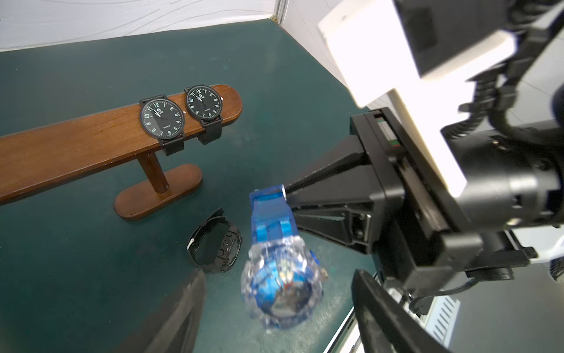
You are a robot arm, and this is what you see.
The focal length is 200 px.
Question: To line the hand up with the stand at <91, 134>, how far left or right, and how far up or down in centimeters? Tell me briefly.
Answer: Needs 16.8 cm left and 3.5 cm up to point at the stand at <91, 134>.

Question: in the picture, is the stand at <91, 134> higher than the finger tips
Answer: Yes.

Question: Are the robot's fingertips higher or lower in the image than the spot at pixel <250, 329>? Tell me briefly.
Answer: In the image, the robot's fingertips appear higher than the spot at pixel <250, 329>.

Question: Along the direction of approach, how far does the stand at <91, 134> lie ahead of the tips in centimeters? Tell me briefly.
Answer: 11.0 cm.

